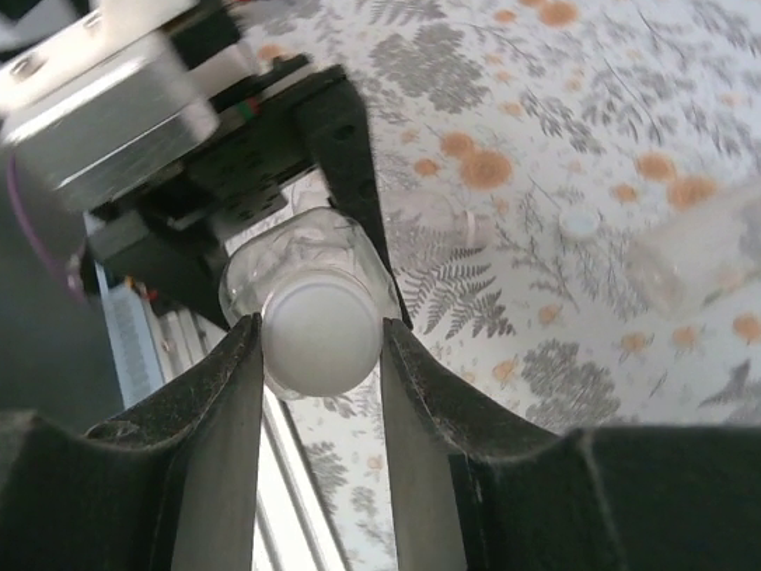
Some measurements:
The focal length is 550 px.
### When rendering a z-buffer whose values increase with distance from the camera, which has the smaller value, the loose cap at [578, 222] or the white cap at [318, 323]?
the white cap

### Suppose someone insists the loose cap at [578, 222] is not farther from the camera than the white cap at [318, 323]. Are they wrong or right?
wrong

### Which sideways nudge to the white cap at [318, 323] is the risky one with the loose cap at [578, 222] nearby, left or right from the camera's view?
right

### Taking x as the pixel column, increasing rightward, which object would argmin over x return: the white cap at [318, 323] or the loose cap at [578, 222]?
the white cap

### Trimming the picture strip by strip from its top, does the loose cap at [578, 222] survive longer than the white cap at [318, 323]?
no

